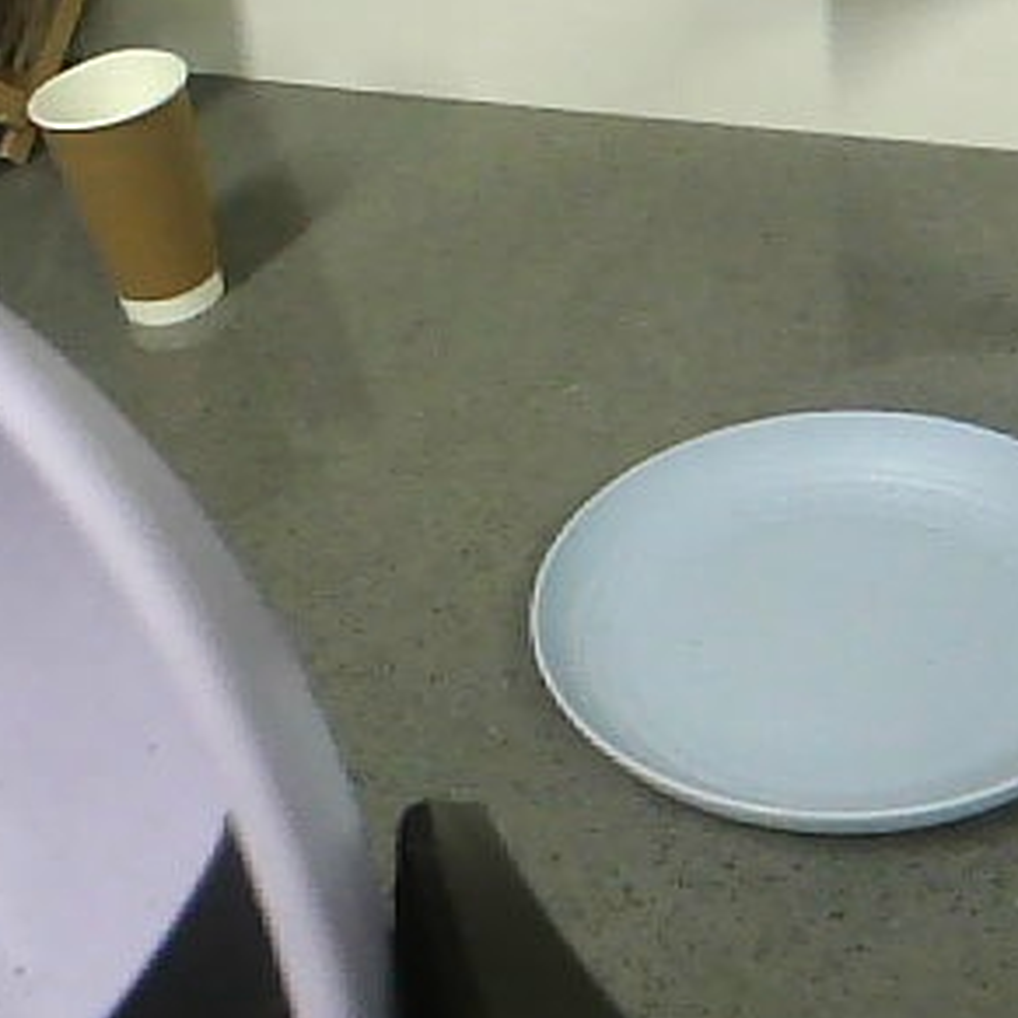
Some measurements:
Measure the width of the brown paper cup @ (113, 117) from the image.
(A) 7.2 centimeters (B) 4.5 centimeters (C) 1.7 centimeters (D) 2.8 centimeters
(A)
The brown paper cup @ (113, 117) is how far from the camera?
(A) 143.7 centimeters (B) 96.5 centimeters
(B)
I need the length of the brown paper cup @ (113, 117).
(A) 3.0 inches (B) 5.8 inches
(B)
